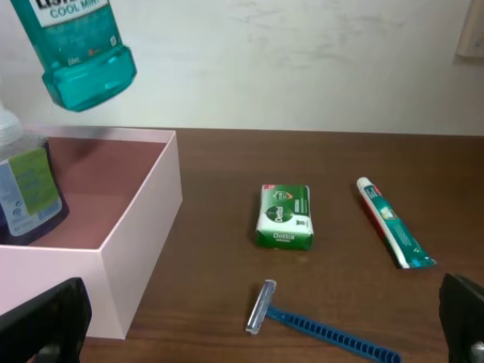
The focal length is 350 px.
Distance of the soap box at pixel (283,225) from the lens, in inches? About 13.6 in from the camera.
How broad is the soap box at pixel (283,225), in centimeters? About 5.3 cm across.
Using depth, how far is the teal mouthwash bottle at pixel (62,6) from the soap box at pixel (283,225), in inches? Straight line: 10.1 in.
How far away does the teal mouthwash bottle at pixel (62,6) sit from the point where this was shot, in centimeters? 23.5 cm from the camera.
